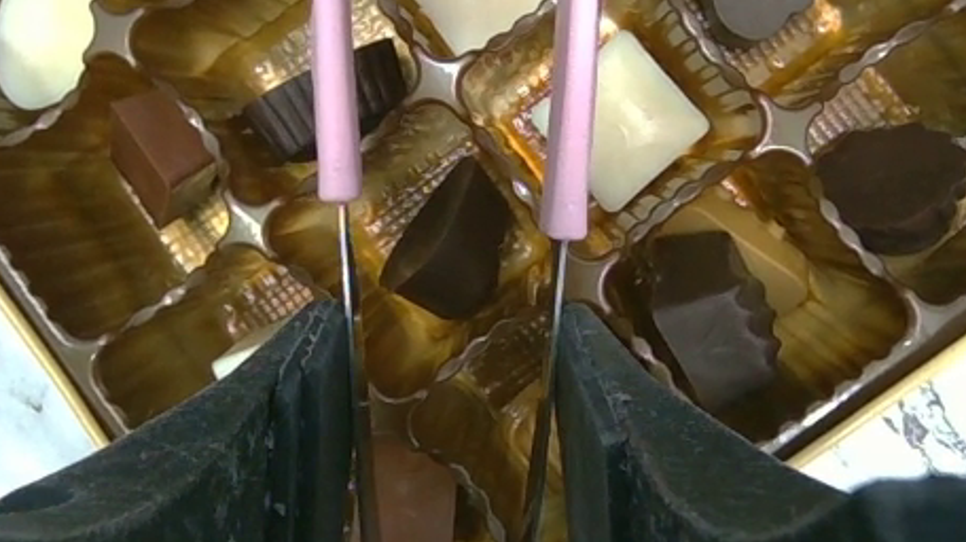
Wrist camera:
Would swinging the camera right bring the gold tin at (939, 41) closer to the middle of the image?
Yes

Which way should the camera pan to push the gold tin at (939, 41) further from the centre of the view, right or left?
Left

